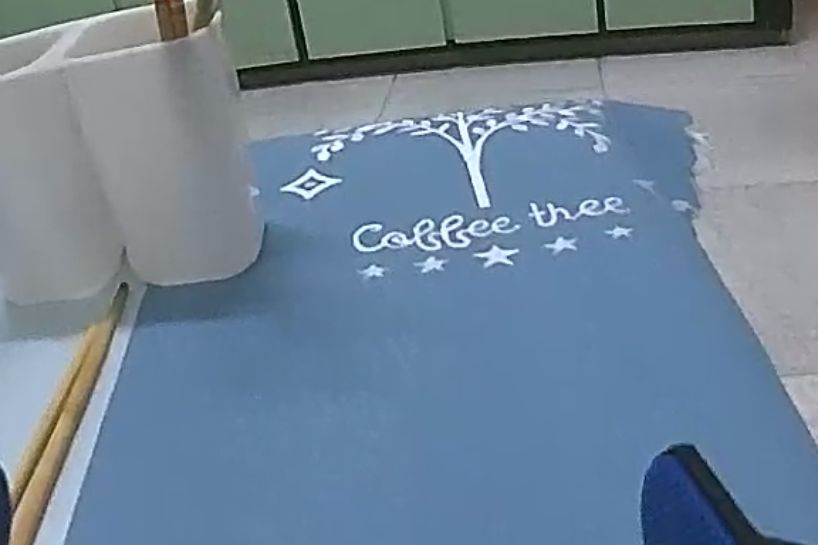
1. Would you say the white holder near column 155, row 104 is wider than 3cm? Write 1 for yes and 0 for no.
1
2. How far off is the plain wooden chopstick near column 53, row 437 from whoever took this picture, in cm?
about 32.8cm
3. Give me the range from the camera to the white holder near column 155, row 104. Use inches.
about 14.6in
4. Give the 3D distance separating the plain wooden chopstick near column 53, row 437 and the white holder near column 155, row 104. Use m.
about 0.147m
